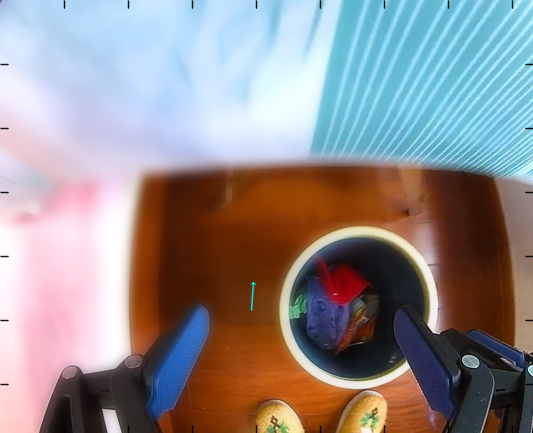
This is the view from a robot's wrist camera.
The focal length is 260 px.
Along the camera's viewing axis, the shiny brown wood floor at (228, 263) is 59.2 cm out.
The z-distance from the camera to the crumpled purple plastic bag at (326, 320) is 44.5 cm.
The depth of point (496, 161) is 7.2 cm.
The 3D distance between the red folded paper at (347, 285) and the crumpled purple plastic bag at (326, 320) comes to 7.9 cm.
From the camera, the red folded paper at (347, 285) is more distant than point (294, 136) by 37.4 cm.
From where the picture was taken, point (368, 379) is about 29.2 cm away.
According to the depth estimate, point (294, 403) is 49.3 cm from the camera.
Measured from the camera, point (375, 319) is 44.0 cm away.
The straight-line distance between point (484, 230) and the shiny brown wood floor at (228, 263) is 75.5 cm.
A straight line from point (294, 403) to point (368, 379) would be 30.6 cm long.
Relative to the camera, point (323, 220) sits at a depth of 61.1 cm.
